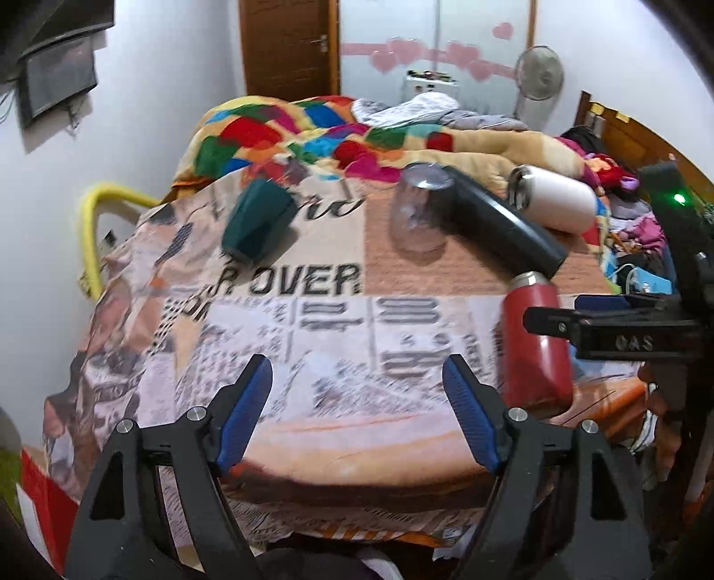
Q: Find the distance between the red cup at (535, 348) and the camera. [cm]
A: Close to 17.5 cm.
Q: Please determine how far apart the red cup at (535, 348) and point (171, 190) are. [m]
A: Looks like 0.926 m.
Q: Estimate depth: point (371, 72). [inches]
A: 62.5 in or so.
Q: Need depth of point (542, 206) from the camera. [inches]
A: Roughly 11.7 in from the viewpoint.
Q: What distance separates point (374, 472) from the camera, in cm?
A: Depth: 17.4 cm.
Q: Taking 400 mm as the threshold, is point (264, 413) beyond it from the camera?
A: No
